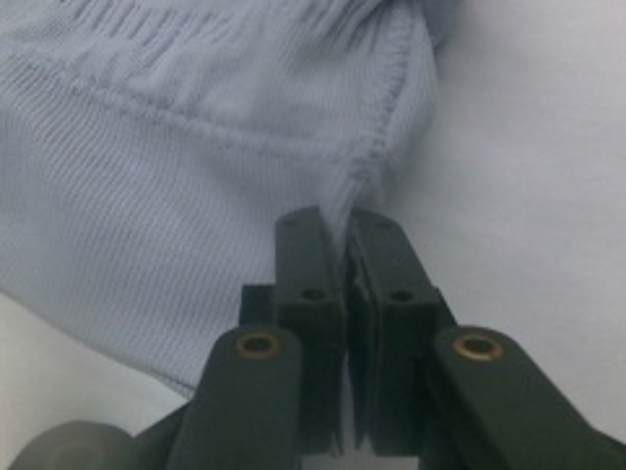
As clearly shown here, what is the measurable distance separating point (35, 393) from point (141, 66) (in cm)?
7.8

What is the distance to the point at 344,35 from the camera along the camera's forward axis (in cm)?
11.3

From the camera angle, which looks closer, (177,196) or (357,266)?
(357,266)

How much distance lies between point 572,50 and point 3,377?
0.166 m

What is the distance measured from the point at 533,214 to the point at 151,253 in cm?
8.8

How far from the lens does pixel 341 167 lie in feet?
0.324

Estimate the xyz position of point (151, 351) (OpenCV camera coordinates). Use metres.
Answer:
(-0.028, 0.021, 0.098)

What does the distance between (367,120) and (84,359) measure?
72mm

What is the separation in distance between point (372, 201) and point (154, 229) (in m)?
0.041

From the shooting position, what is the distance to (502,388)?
2.50 inches

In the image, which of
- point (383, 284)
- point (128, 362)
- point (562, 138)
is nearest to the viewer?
point (383, 284)

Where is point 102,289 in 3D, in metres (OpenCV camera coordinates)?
(-0.040, 0.010, 0.105)

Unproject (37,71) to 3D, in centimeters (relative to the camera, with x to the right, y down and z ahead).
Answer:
(-6.9, -4.1, 13.7)

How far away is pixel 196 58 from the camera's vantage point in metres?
0.128

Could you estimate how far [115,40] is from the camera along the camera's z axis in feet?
0.467

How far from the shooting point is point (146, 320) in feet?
0.331

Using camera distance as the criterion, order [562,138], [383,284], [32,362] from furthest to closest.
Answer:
[562,138]
[32,362]
[383,284]

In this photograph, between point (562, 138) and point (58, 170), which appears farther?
point (562, 138)

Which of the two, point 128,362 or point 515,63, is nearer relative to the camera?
point 128,362

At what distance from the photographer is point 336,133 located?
10.2cm

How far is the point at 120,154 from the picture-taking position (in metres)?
0.118

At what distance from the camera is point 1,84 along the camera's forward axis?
0.135 meters
